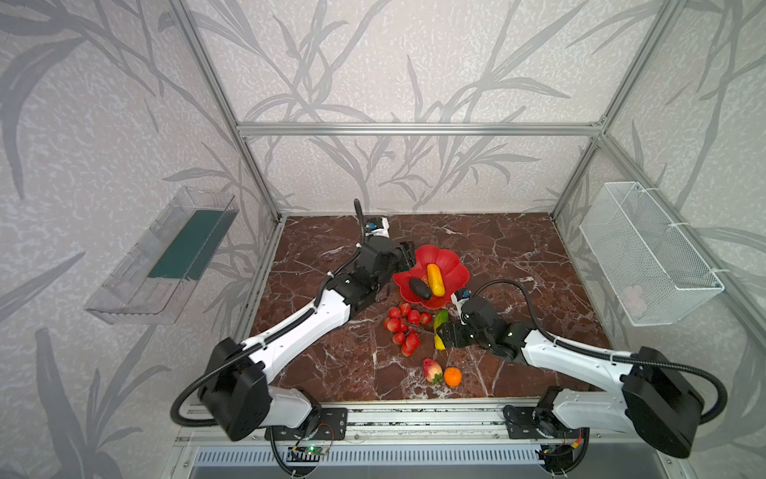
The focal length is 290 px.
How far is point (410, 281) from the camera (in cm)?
98.8
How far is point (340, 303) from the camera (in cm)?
54.0
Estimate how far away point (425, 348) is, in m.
0.889
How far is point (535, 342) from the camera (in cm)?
57.7
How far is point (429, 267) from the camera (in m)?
1.029
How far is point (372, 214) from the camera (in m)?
1.259
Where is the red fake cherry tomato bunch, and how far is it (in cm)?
(402, 321), 87.7 cm
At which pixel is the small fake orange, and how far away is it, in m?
(453, 376), 0.792 m
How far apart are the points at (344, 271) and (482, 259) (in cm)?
63.1
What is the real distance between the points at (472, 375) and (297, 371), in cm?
50.1
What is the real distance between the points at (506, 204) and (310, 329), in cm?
101.7
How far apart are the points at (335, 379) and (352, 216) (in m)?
0.639
